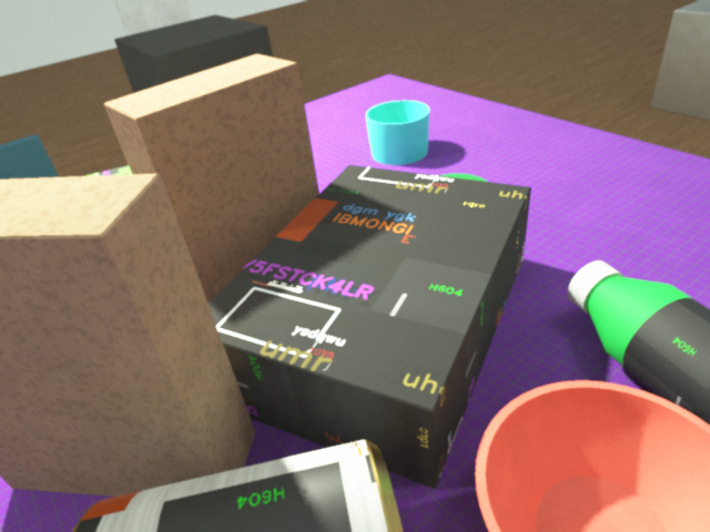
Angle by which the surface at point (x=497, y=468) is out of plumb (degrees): 28°
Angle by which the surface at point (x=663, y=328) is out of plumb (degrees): 54°
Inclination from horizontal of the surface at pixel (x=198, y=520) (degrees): 8°
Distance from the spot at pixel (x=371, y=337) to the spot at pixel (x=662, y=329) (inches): 6 in
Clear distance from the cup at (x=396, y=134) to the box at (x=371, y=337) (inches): 5 in
